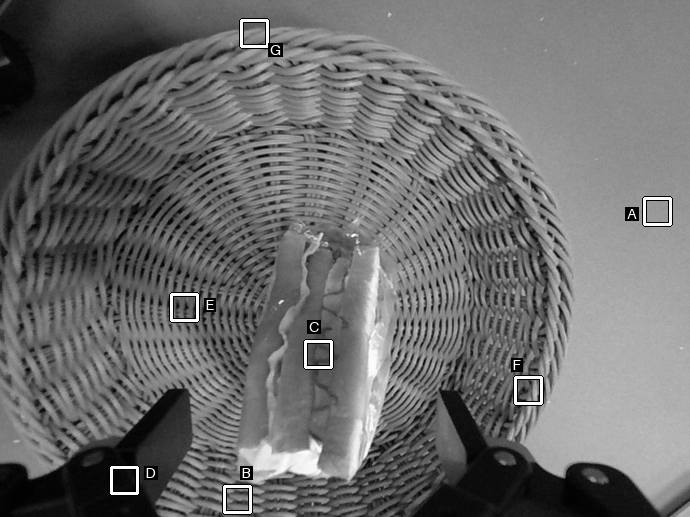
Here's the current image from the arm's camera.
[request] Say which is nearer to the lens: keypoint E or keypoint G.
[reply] Keypoint G
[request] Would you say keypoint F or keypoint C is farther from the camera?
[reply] Keypoint F
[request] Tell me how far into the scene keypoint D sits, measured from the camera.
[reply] 9.6 centimeters
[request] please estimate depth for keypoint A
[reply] 27.9 centimeters
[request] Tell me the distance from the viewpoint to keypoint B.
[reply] 26.0 centimeters
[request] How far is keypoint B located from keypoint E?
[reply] 12.7 centimeters
